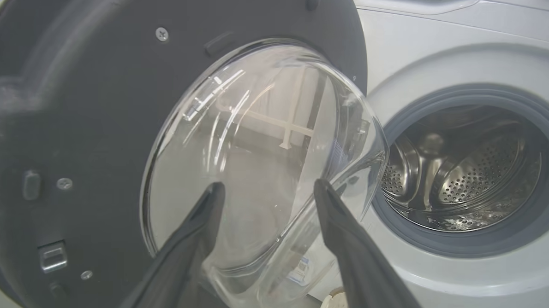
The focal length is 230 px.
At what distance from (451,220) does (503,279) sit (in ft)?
0.443

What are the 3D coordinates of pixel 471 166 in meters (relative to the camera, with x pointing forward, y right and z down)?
(0.413, 0.363, 0.023)

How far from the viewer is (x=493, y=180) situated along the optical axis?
402 mm

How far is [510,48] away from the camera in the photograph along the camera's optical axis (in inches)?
12.06

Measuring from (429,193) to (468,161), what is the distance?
0.306ft

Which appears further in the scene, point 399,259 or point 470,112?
point 399,259

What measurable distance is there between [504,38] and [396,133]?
20.2 cm

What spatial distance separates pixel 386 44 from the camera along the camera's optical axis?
36.8 centimetres

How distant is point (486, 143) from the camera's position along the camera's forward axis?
0.386 m

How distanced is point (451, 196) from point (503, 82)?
224mm

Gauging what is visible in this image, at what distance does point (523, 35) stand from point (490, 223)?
327 millimetres

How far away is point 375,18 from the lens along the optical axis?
0.362 meters

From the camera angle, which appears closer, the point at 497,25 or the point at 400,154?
the point at 497,25

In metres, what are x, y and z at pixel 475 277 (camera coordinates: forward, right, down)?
(0.433, 0.392, 0.242)

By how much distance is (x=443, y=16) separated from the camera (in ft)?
1.061

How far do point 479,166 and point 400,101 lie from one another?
7.48 inches

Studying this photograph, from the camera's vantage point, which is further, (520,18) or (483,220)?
(483,220)

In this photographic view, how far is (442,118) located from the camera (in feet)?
1.307

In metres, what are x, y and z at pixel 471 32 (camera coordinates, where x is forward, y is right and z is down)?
(0.314, 0.288, -0.177)

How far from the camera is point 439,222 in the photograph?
1.507 feet

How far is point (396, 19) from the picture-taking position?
350mm
